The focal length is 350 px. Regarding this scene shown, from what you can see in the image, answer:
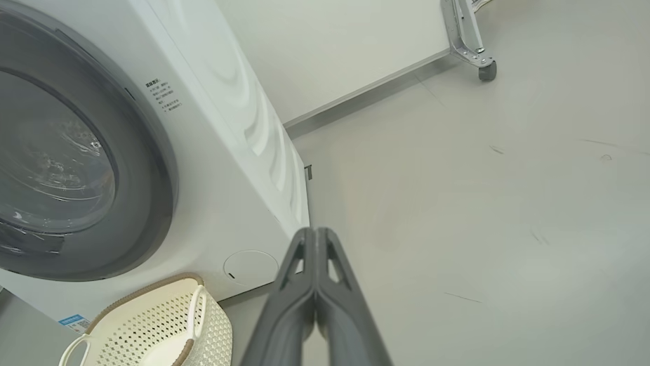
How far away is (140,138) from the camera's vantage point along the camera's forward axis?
43.6 centimetres

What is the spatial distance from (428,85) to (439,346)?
33.00 inches

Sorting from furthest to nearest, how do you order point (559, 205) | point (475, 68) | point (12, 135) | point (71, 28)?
point (475, 68), point (559, 205), point (12, 135), point (71, 28)

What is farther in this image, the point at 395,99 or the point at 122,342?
the point at 395,99

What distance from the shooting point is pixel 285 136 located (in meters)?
0.870

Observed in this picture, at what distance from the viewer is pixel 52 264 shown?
1.835 ft

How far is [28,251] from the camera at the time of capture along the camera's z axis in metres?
0.549

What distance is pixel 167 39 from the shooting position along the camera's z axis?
0.440 meters

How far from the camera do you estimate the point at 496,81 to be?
0.993 metres

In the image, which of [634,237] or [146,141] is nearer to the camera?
[146,141]

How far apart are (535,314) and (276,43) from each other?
89.4 centimetres

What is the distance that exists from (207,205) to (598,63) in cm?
96.0

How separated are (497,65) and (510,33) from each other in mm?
214

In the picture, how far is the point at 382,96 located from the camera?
3.897 feet

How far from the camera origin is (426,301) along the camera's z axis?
0.561 m

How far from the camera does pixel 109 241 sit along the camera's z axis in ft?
1.810

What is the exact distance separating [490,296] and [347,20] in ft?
2.657

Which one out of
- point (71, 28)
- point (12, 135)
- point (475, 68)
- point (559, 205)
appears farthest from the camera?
point (475, 68)

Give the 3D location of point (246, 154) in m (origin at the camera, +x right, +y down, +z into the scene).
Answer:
(-0.129, -0.045, 0.558)

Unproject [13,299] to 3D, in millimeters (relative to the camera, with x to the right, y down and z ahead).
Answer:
(-1122, 417, 1121)

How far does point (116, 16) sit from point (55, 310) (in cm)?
62.4

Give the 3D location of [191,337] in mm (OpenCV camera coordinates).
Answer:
(-199, 230, 489)
